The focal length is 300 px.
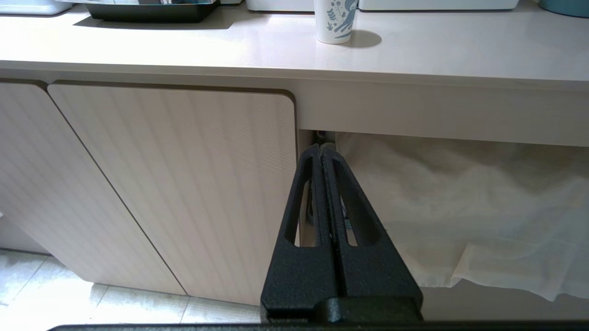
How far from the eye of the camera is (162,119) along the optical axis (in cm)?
48.5

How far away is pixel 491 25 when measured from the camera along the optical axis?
0.49 m

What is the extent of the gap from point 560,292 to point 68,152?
3.614 feet

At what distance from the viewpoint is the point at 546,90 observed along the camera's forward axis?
1.224 ft

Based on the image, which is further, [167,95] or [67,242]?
[67,242]

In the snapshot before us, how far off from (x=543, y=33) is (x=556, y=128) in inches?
6.53

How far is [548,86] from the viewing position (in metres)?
0.37

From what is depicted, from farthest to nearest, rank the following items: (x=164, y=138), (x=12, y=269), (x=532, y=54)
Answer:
(x=12, y=269), (x=164, y=138), (x=532, y=54)

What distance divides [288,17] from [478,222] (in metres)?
0.61

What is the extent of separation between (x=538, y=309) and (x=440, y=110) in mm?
721

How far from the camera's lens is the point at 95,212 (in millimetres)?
728

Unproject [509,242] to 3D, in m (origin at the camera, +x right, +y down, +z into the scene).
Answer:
(0.491, 0.172, 0.682)

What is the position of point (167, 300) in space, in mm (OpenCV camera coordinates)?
(-462, 480, 1066)

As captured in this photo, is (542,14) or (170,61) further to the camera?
(542,14)

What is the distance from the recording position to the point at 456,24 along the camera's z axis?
0.50m

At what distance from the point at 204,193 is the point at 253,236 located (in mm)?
164

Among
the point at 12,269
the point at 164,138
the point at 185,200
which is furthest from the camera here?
the point at 12,269

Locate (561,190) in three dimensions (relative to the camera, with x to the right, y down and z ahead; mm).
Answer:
(554, 47, 618)

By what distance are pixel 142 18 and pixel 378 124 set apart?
0.47 metres

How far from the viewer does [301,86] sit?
0.42m

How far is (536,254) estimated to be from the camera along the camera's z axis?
26.32 inches

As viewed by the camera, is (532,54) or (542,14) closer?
(532,54)

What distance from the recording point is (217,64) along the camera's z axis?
418mm
